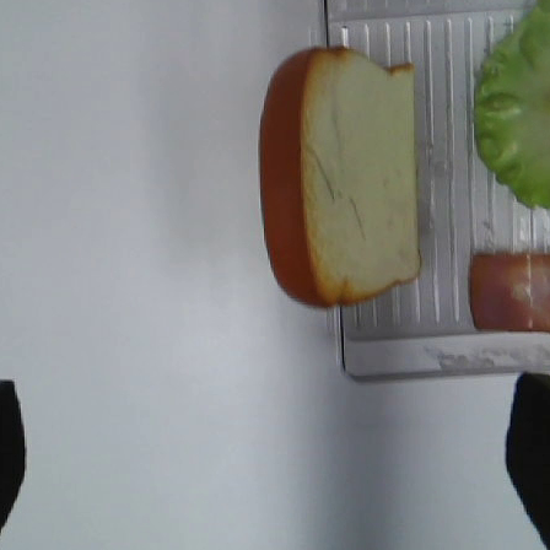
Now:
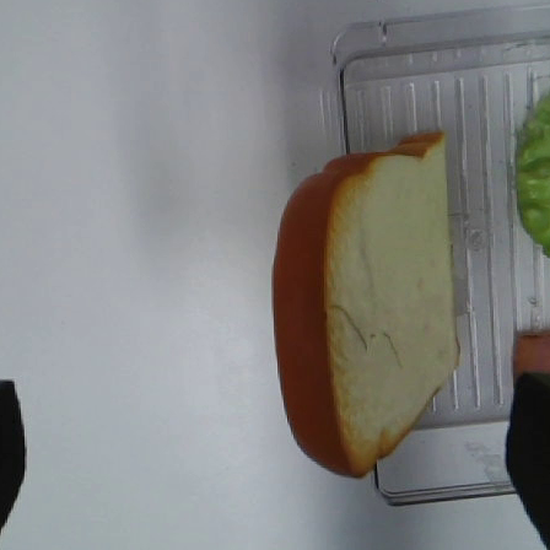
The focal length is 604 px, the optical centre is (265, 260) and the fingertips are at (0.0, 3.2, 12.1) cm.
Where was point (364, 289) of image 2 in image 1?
[334, 151]
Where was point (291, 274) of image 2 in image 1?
[276, 118]
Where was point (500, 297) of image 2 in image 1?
[458, 221]
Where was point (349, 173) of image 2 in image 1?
[324, 51]
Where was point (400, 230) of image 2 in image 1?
[368, 123]
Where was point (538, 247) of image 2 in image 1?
[492, 175]
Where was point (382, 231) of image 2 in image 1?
[352, 113]
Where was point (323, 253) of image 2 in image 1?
[300, 100]
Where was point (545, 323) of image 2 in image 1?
[498, 246]
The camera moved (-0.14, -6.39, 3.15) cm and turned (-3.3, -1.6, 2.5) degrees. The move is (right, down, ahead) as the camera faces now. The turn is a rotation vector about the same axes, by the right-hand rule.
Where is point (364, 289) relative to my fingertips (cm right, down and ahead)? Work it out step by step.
In image 1: (334, 151)
Lens distortion: small
Corrected for the turn = (334, 151) rotated by (3.3, 1.6, -2.5) degrees = (346, 111)
Parallax in y = 111 − 289 = -178 px
Pixels from centre = 111 − 260 = -149 px
Depth = (focal length × move down − pixels from centre × move ahead) ÷ parallax = (604 × (-6.39) − (-149) × 3.15) ÷ (-178) = (-3859.56 − (-469.35)) ÷ (-178) = -3390.21 ÷ (-178) = 19.0 cm
Right of the camera = (x − centre x) × depth ÷ focal length = (364 − 265) × 19.0 ÷ 604 = 3.1 cm
Down from the camera = (y − centre y) × depth ÷ focal length = (289 − 260) × 19.0 ÷ 604 = 0.9 cm
From the fingertips = (right, down, depth) − fingertips = (3.1, 0.9, 19.0) − (0.0, 3.2, 12.1) = (3.1, -2.3, 6.9) cm
Is that point where the fingertips would close? no
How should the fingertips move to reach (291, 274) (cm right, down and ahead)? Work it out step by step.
In image 1: (276, 118)
Lens distortion: small
Corrected for the turn = (276, 118) rotated by (3.3, 1.6, -2.5) degrees = (286, 80)
Parallax in y = 80 − 274 = -194 px
Pixels from centre = 80 − 260 = -180 px
Depth = (focal length × move down − pixels from centre × move ahead) ÷ parallax = (604 × (-6.39) − (-180) × 3.15) ÷ (-194) = (-3859.56 − (-567)) ÷ (-194) = -3292.56 ÷ (-194) = 17.0 cm
Right of the camera = (x − centre x) × depth ÷ focal length = (291 − 265) × 17.0 ÷ 604 = 0.7 cm
Down from the camera = (y − centre y) × depth ÷ focal length = (274 − 260) × 17.0 ÷ 604 = 0.4 cm
From the fingertips = (right, down, depth) − fingertips = (0.7, 0.4, 17.0) − (0.0, 3.2, 12.1) = (0.7, -2.8, 4.9) cm
Is that point where the fingertips would close? no
